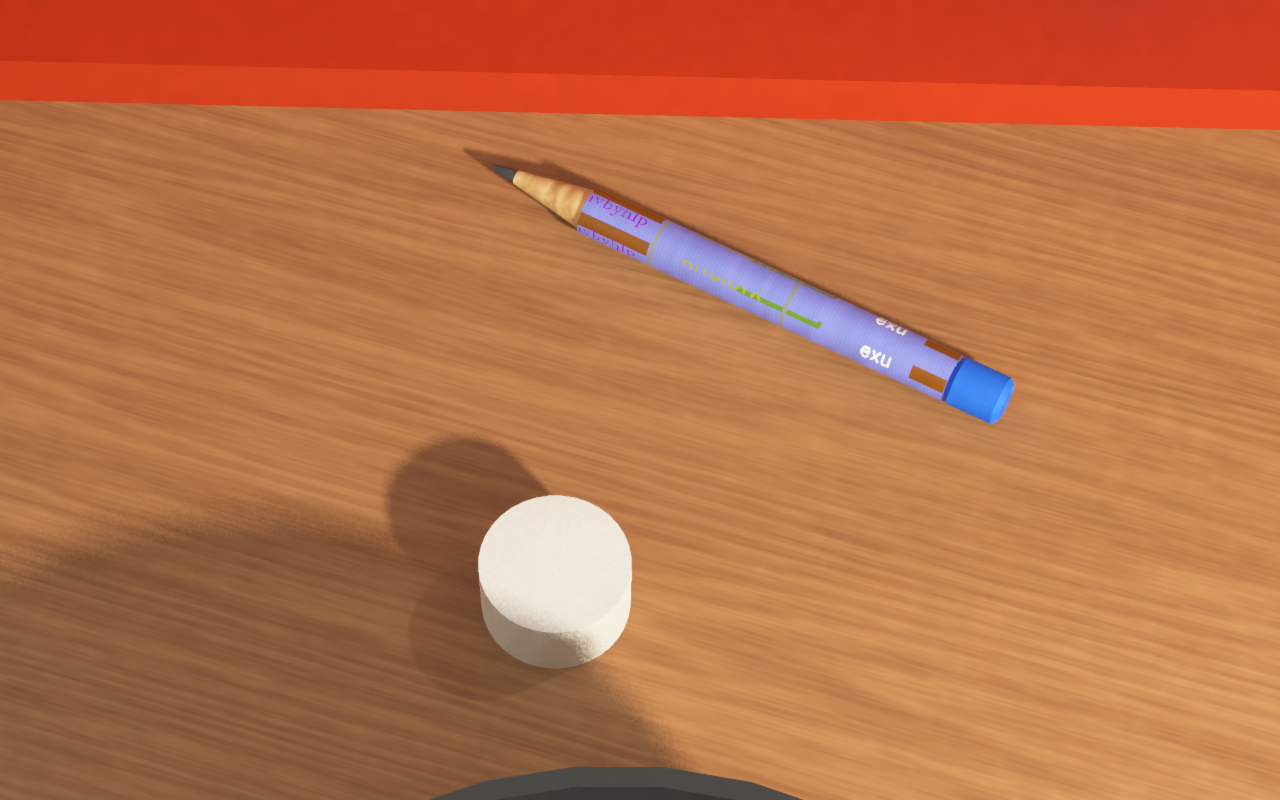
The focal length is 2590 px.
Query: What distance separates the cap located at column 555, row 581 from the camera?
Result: 41.7 cm
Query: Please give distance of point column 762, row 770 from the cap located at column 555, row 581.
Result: 4.5 cm
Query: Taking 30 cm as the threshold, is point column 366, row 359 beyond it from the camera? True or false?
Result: True
